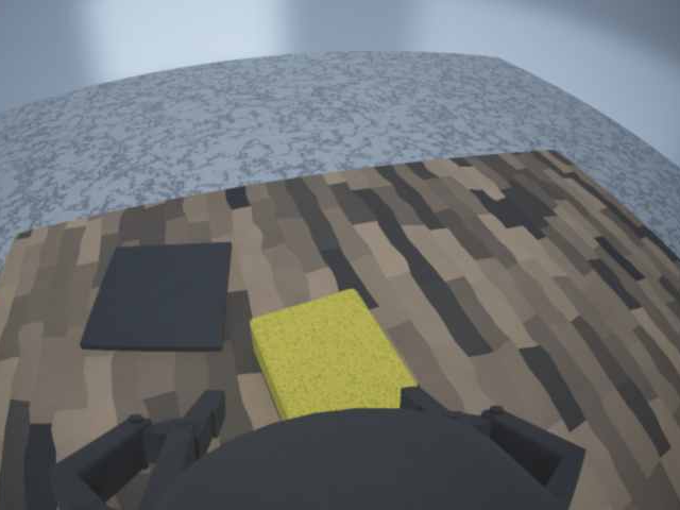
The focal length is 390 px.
Measured along the approach axis, the fingertips are short of the sponge @ [327, 357] by 2.6 in.
Measured along the approach axis, the fingertips are short of the tile @ [162, 300] by 5.6 in.
Measured along the approach axis, the fingertips are short of point [362, 185] by 10.3 in.
Measured along the approach axis, the fingertips are short of point [332, 353] by 2.7 in.
Measured along the approach axis, the fingertips are short of point [677, 351] by 3.1 in.
In the left-right direction, the tile @ [162, 300] is displaced from the claw by 4.1 in left.
The sponge @ [327, 357] is positioned to the gripper's right.
In the wrist camera image, the vertical offset of the tile @ [162, 300] from the gripper's pointing line is 0.9 in up.
